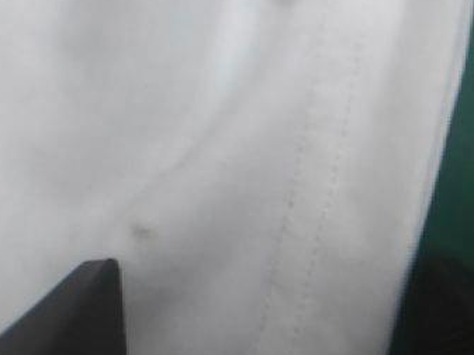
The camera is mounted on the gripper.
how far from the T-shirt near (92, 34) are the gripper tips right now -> about 5.9 cm
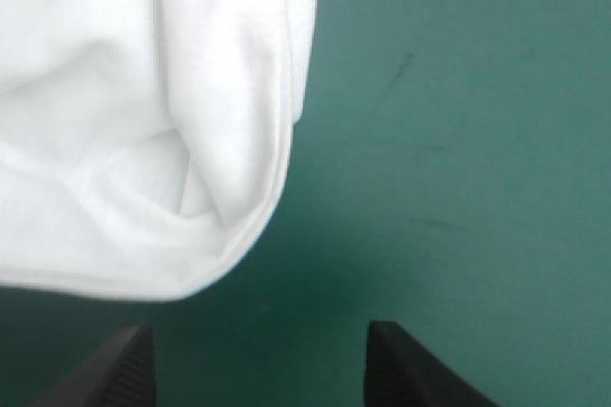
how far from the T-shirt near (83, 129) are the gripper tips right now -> about 8.5 cm
